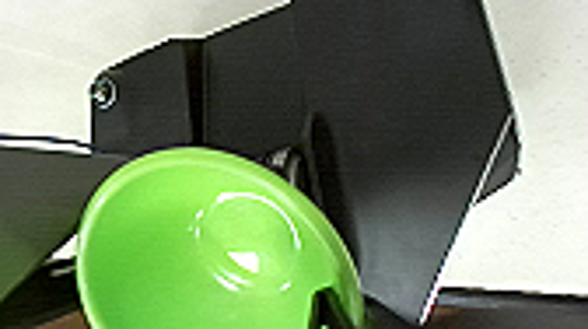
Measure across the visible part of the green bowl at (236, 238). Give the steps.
Actual size ~ 11.7 cm
Opposite edges: (78, 238), (341, 238)
Apparent size = 341 - 78 = 263 px
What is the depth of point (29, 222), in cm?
13.1
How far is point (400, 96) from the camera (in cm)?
38.2
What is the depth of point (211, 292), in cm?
16.7
